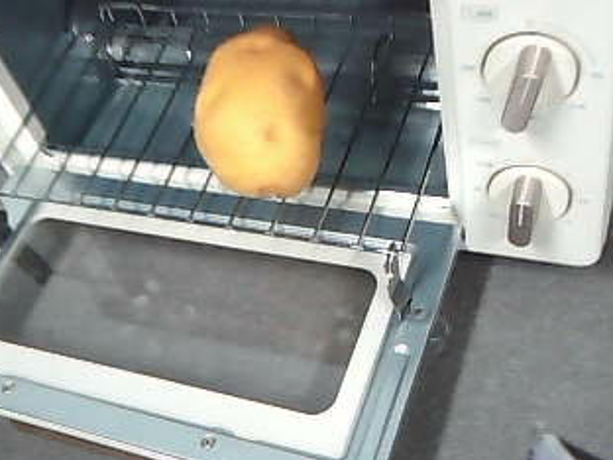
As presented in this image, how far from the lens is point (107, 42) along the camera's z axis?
1.967 ft

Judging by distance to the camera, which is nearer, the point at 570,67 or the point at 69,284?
the point at 570,67

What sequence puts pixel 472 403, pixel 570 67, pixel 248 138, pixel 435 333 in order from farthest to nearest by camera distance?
pixel 435 333, pixel 472 403, pixel 248 138, pixel 570 67

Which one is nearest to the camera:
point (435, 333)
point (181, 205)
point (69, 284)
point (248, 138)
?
point (248, 138)

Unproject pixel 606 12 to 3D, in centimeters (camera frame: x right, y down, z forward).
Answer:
(10.7, -7.8, 33.7)

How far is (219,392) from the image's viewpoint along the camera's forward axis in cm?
48.0

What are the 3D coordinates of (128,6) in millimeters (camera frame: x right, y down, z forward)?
(-115, -144, 572)

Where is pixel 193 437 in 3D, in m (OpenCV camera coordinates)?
(-0.054, 0.100, 0.420)

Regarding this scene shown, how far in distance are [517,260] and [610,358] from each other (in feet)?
0.243

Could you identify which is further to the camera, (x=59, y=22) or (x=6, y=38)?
(x=59, y=22)

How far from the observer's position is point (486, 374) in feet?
1.501

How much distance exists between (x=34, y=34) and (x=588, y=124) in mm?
329

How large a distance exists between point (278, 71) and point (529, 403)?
0.663 feet

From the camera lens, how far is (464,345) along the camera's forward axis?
1.542ft

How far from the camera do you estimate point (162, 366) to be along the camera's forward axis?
1.631ft

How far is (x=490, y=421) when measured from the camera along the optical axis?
441mm

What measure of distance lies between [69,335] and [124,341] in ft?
0.123

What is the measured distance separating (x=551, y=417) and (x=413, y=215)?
11.8 cm

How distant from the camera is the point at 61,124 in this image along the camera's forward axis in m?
0.549

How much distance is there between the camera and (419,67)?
1.786 feet

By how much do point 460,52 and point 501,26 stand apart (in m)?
0.021

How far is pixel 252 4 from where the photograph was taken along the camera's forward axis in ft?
1.888

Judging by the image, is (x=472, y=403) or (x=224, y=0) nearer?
(x=472, y=403)
